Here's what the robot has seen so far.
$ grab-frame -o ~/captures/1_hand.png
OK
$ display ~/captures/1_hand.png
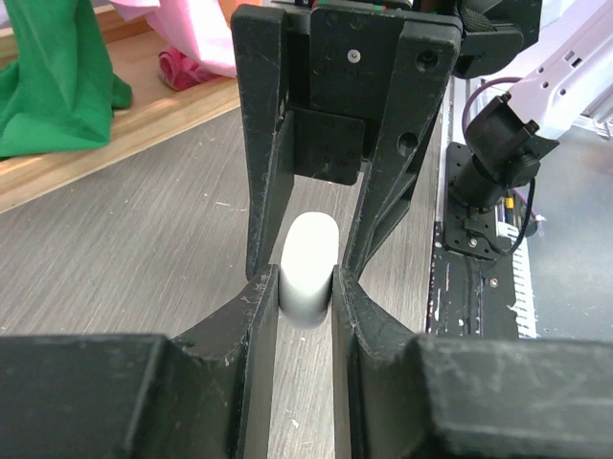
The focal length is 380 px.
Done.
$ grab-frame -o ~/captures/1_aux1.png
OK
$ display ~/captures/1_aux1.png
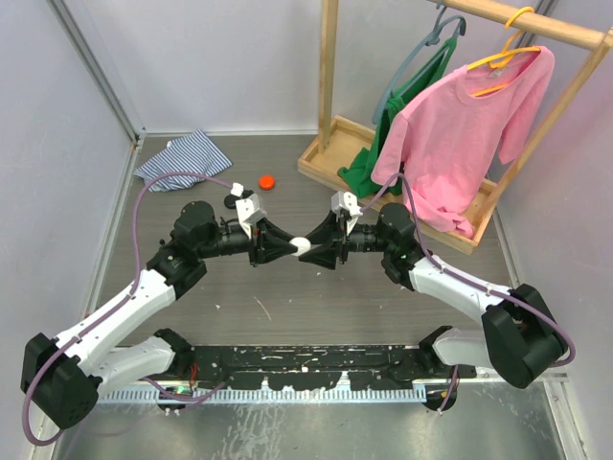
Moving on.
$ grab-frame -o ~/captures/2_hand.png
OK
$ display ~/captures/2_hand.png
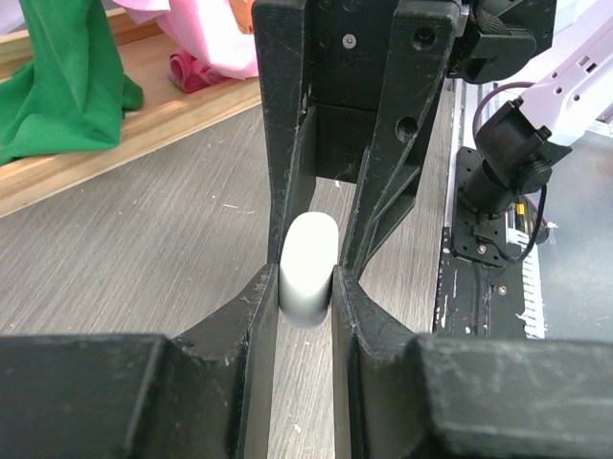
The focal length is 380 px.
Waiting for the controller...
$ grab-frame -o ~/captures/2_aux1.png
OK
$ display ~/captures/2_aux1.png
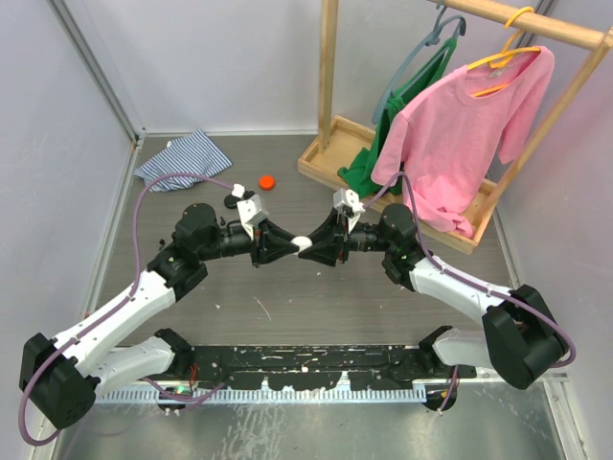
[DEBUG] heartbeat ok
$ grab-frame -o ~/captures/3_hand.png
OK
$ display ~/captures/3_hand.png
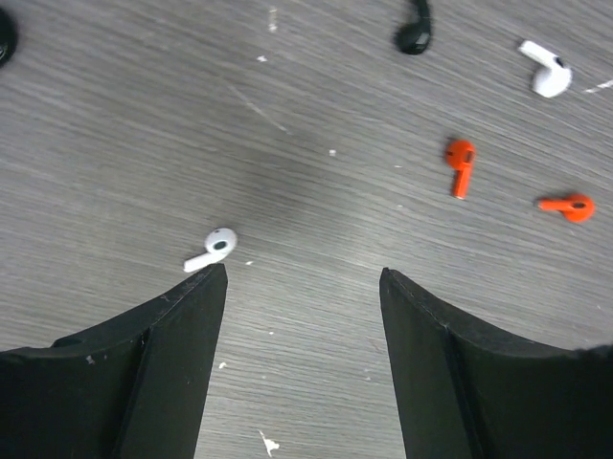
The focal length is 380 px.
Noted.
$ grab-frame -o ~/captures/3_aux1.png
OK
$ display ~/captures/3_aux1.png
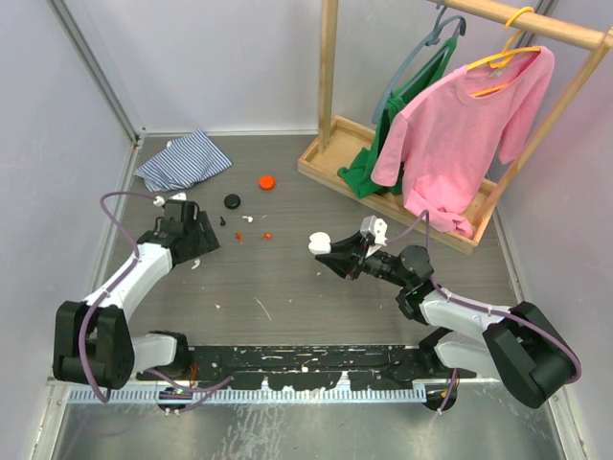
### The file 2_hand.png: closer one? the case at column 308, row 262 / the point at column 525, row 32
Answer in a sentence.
The nearer one is the case at column 308, row 262.

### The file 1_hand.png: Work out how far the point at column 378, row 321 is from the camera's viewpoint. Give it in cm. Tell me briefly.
Roughly 9.0 cm from the viewpoint.

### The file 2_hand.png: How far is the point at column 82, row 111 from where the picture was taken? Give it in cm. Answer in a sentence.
It's roughly 36.2 cm from the lens.

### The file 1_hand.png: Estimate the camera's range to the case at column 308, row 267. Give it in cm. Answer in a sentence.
I'd estimate 13.5 cm.

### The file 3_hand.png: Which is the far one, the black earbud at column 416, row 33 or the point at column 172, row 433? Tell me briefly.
The black earbud at column 416, row 33.

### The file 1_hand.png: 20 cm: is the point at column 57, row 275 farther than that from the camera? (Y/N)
Y

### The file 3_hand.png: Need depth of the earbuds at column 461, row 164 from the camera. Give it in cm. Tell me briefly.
Somewhere near 19.3 cm.

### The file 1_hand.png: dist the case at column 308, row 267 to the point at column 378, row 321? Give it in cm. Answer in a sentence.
It's about 4.8 cm.

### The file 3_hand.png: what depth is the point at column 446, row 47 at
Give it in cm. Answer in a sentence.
It's 18.7 cm away.

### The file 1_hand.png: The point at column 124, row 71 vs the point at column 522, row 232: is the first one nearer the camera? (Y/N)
N

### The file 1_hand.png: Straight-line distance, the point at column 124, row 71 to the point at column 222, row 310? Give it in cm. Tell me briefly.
About 57.9 cm, straight-line.

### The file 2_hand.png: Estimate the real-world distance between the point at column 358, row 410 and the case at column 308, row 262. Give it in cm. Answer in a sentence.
That's roughly 7.2 cm.

